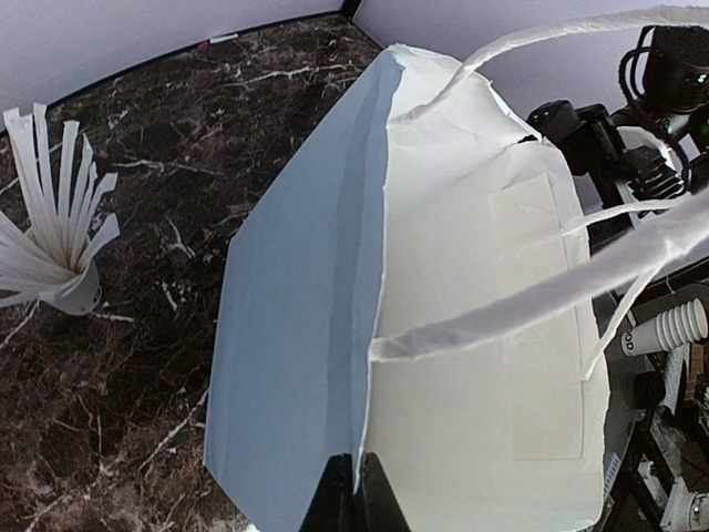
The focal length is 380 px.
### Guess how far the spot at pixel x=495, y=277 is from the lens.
About 212 millimeters.

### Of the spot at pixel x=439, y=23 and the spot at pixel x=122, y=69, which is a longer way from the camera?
The spot at pixel x=439, y=23, I'd say.

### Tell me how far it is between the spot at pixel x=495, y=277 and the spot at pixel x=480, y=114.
I'd say 94 millimeters.

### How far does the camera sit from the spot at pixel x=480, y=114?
190 millimeters or so.

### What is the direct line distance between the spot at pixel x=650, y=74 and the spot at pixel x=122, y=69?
743 millimeters

